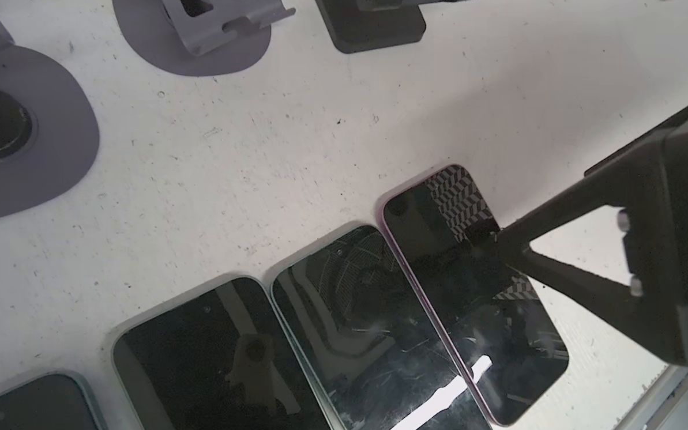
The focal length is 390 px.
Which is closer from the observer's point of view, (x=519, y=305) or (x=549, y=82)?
(x=519, y=305)

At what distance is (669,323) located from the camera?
0.112m

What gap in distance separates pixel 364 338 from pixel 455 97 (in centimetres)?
17.7

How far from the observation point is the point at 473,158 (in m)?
0.270

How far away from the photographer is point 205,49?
219 mm

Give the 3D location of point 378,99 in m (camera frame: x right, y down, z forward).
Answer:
(0.026, -0.072, 0.266)

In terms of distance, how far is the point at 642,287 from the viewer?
0.121m

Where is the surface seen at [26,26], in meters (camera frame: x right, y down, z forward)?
(-0.163, -0.090, 0.226)

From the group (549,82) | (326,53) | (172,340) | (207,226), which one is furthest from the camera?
(549,82)

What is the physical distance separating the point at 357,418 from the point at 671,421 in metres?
0.231

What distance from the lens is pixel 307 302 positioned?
20.7cm

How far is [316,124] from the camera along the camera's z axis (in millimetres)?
249

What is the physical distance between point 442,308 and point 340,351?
0.220 feet

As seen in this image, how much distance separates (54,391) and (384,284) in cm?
15.9

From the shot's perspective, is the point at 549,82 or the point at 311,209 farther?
the point at 549,82

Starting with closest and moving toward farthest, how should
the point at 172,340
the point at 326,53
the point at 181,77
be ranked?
the point at 172,340, the point at 181,77, the point at 326,53

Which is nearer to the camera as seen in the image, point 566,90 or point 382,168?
point 382,168

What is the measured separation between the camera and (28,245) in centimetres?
19.4

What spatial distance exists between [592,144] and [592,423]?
19.9 cm

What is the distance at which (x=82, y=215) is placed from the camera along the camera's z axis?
7.98 inches

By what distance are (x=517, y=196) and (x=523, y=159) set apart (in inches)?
1.18

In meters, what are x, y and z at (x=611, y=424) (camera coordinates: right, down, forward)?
(0.175, 0.129, 0.230)

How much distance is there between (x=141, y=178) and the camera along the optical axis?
8.43 inches
